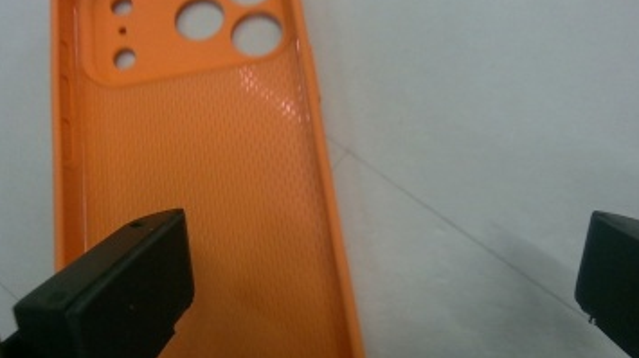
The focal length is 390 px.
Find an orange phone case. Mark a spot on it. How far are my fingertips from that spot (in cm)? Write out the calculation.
Where the fingertips would meet: pixel (377, 233), depth: about 11.2 cm
Orange phone case: pixel (189, 130), depth: about 12.1 cm
Forward = object depth - fingertip depth = 12.1 - 11.2 = 0.9 cm
Right of the fingertips: about -5.7 cm
Down from the fingertips: about -3.1 cm
Distance = sqrt(forward^2 + right^2 + down^2) = sqrt(0.9^2 + (-5.7)^2 + (-3.1)^2) = 6.6 cm
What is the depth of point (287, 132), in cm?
12.0
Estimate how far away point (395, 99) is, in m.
0.122
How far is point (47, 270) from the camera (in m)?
0.113
